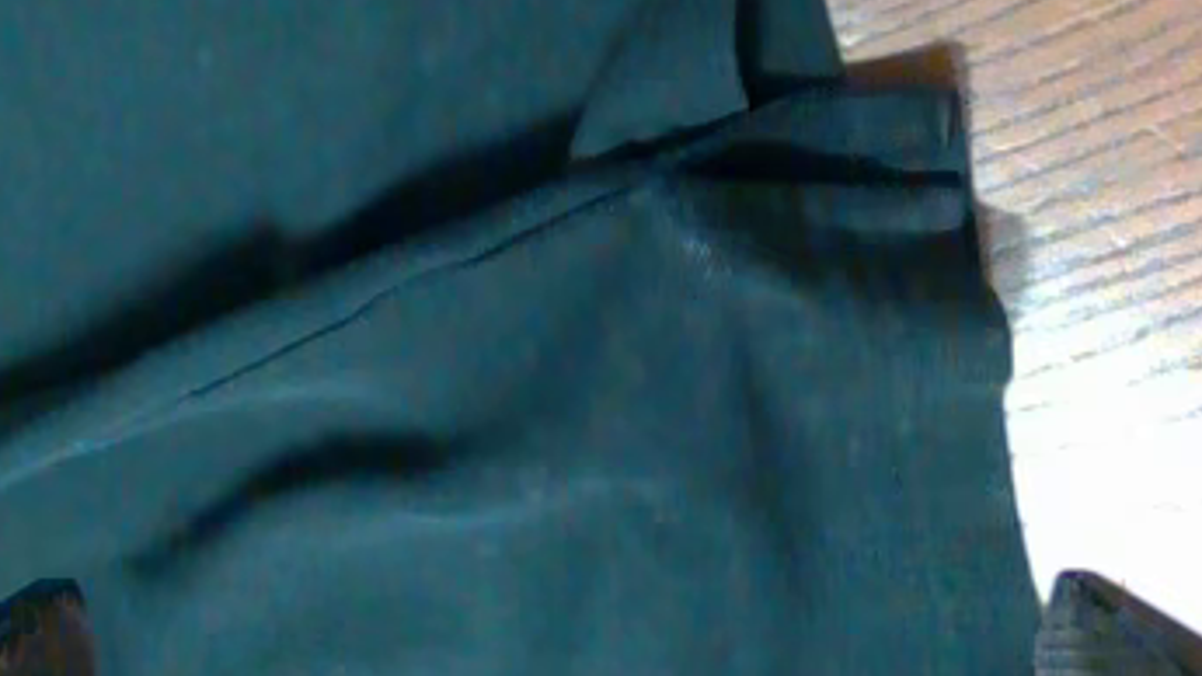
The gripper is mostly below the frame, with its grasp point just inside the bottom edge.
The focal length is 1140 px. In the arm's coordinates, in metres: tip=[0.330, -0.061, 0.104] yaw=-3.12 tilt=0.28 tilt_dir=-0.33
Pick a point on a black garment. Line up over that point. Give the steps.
Black garment: pixel (137, 15)
Going straight down, the gripper lands at: (734, 244)
Error right in the picture ≈ -0.118 m
Error up in the picture ≈ 0.036 m
Picture right, in the arm's axes = (cos(yaw), sin(yaw)) = (cos(-3.12), sin(-3.12)) = (-1.000, -0.022)
Picture up, in the arm's axes = (-sin(yaw), cos(yaw)) = (0.022, -1.000)
Move = error right * picture right + error up * picture up = -0.118 * (-1.000, -0.022) + 0.036 * (0.022, -1.000) = (0.119, -0.033) m
New position = tip + move = (0.330, -0.061) + (0.119, -0.033) = (0.449, -0.094) m
Distance to move = sqrt(0.119^2 + (-0.033)^2) = 0.123 m
Lined up to begin with (within 0.02 m)? 0.123 >= 0.02, so no
